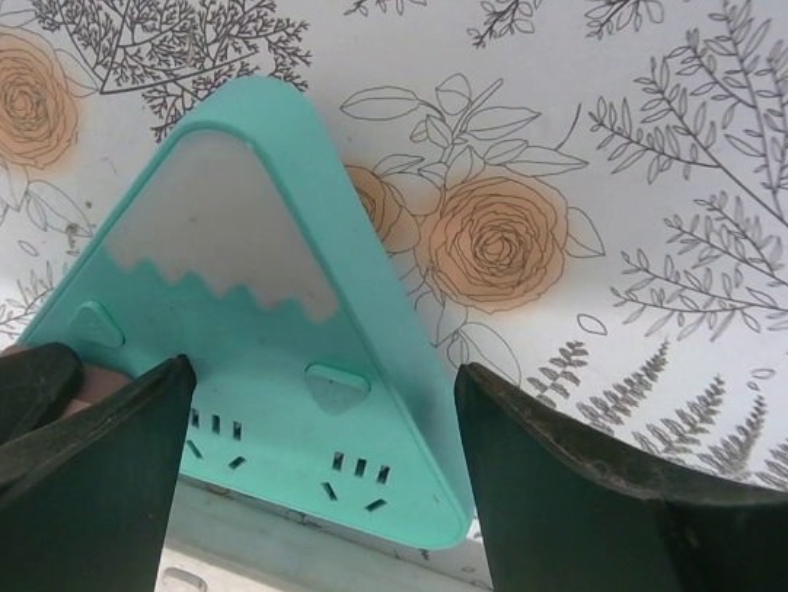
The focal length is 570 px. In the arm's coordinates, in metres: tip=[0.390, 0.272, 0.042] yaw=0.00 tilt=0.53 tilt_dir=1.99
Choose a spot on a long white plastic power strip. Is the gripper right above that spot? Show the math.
Long white plastic power strip: pixel (286, 586)
Going straight down, the gripper lands at: (322, 373)
Offset right in the picture ≈ -0.014 m
Offset up in the picture ≈ -0.085 m
Picture right, in the arm's axes = (cos(yaw), sin(yaw)) = (cos(0.00), sin(0.00)) = (1.000, 0.000)
Picture up, in the arm's axes = (-sin(yaw), cos(yaw)) = (0.000, 1.000)
Move = offset right × picture right + offset up × picture up = -0.014 × (1.000, 0.000) + (-0.085) × (0.000, 1.000) = (-0.014, -0.085) m
Goal = tip + move = (0.390, 0.272) + (-0.014, -0.085) = (0.376, 0.187) m
Length of the move = √((-0.014)² + (-0.085)²) = 0.086 m
Lined up (within 0.02 m)? 0.086 ≥ 0.02, so no
